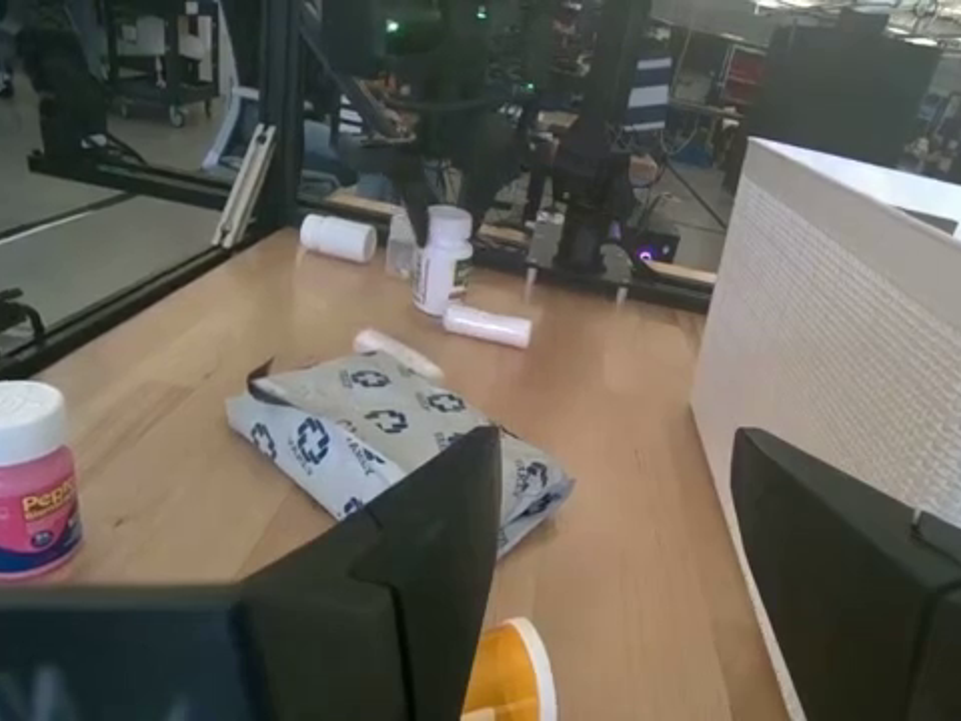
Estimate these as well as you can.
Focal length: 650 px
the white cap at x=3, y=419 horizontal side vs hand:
left
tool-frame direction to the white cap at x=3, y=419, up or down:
down
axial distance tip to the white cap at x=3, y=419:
13.1 centimetres
